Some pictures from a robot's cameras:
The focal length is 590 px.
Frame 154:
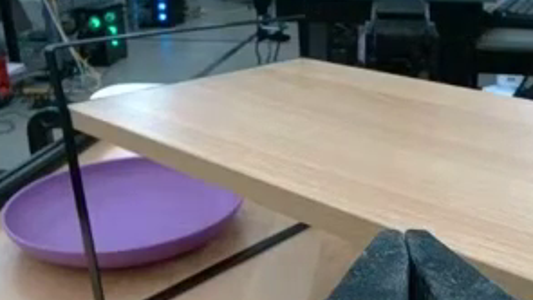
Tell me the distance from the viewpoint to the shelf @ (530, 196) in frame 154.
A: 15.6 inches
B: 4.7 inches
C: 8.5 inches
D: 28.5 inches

C

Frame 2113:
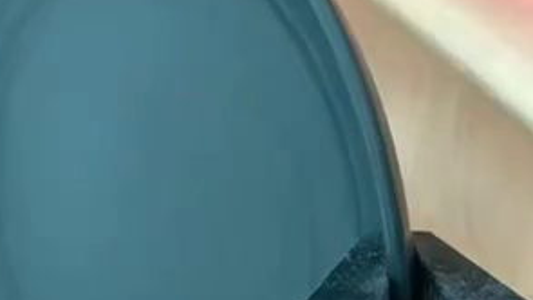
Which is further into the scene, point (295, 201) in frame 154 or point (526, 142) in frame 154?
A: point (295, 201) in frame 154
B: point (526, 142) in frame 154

B

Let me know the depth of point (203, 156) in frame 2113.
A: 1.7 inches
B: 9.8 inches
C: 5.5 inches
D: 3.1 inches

C

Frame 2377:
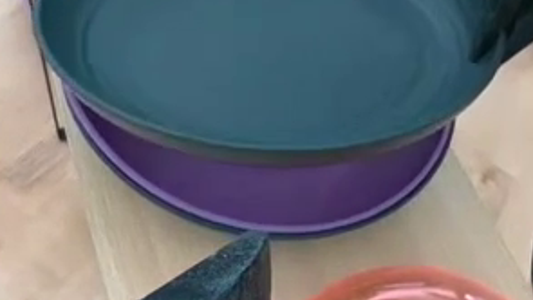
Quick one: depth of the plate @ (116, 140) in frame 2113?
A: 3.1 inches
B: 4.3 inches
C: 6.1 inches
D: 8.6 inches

C

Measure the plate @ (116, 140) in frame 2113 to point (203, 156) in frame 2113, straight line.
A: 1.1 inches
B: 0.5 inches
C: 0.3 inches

A

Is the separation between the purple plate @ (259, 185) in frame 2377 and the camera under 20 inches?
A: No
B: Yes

B

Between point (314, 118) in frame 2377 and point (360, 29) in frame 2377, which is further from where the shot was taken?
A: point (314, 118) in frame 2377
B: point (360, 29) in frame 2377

B

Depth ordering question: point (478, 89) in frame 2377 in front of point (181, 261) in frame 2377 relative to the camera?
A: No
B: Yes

B

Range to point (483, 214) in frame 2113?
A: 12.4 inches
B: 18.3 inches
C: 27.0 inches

A

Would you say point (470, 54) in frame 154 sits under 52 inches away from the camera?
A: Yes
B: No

A

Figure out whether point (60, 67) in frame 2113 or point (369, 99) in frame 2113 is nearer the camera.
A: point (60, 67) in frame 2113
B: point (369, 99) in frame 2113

B

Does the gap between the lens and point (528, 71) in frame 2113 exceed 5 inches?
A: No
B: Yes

B

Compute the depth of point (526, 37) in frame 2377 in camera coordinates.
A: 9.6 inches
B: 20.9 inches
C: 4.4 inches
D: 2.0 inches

A

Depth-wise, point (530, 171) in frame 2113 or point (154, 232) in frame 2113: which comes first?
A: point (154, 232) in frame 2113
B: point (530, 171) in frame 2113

A

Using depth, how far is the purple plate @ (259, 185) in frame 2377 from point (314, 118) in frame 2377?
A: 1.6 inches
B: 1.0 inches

A

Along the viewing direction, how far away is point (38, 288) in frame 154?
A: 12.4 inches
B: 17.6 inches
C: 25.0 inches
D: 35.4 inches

B

